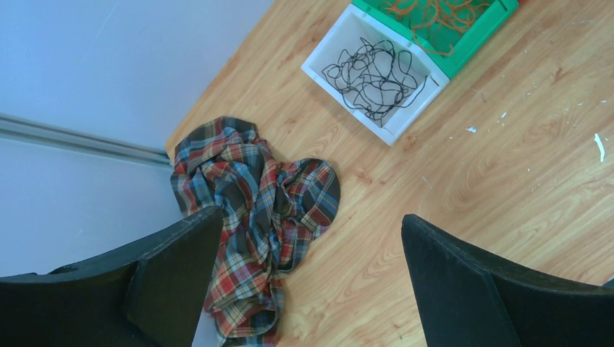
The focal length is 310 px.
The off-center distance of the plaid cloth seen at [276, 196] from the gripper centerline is 6.2cm left.
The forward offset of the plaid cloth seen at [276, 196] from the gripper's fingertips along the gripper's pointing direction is 21.7cm.
